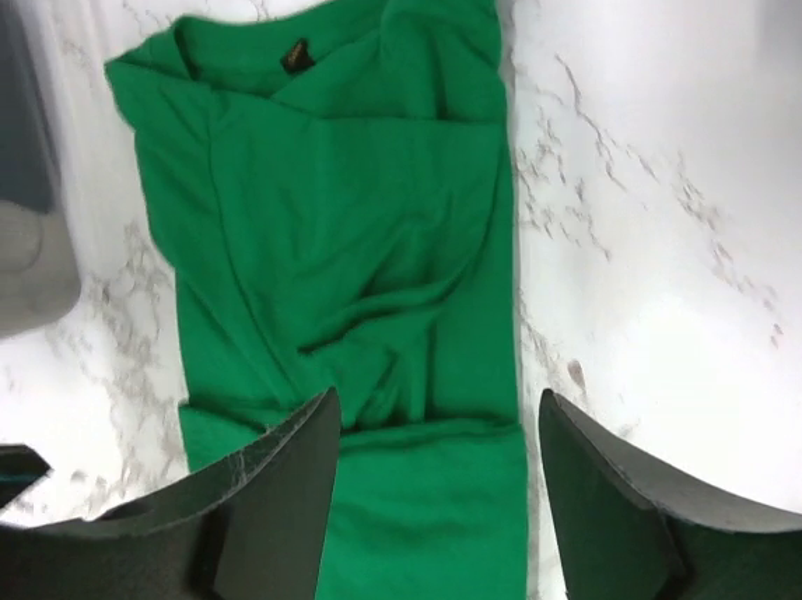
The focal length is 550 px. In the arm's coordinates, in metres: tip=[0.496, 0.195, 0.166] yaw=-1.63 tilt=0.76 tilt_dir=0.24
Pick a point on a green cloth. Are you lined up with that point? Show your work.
Green cloth: pixel (331, 202)
Where the gripper would land, going straight down: (514, 333)
Offset right in the picture ≈ -0.097 m
Offset up in the picture ≈ 0.068 m
Picture right, in the arm's axes = (cos(yaw), sin(yaw)) = (cos(-1.63), sin(-1.63)) = (-0.059, -0.998)
Picture up, in the arm's axes = (-sin(yaw), cos(yaw)) = (0.998, -0.059)
Move = offset right × picture right + offset up × picture up = -0.097 × (-0.059, -0.998) + 0.068 × (0.998, -0.059) = (0.074, 0.093) m
Target = tip + move = (0.496, 0.195) + (0.074, 0.093) = (0.570, 0.288) m
Distance to move = √(0.074² + 0.093²) = 0.119 m
Lined up (within 0.02 m)? 0.119 ≥ 0.02, so no
